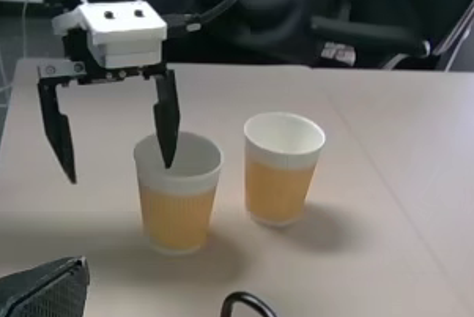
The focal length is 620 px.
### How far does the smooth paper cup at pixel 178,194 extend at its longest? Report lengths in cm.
8.7 cm

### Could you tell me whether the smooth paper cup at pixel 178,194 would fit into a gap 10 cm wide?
yes

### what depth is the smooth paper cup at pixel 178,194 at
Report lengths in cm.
47.8 cm

